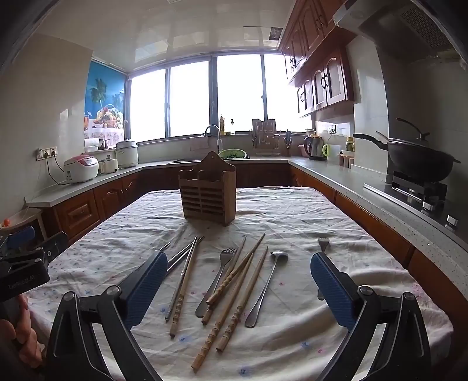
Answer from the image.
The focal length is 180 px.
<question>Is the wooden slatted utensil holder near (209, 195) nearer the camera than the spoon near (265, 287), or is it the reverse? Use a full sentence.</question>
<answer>From the camera's viewpoint, the closer of the wooden slatted utensil holder near (209, 195) and the spoon near (265, 287) is the spoon.</answer>
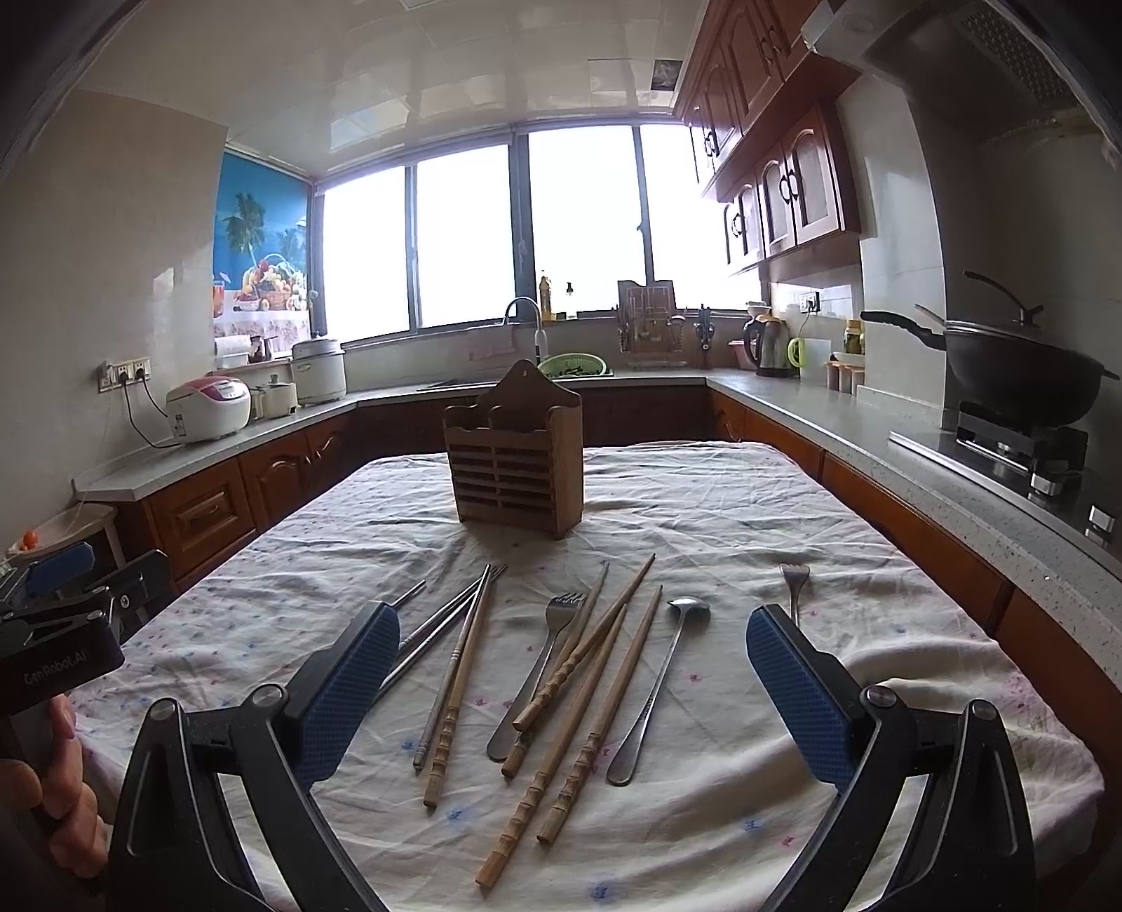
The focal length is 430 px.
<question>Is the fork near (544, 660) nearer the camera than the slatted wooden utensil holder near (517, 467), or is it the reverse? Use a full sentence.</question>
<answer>From the camera's viewpoint, the closer of the fork near (544, 660) and the slatted wooden utensil holder near (517, 467) is the fork.</answer>
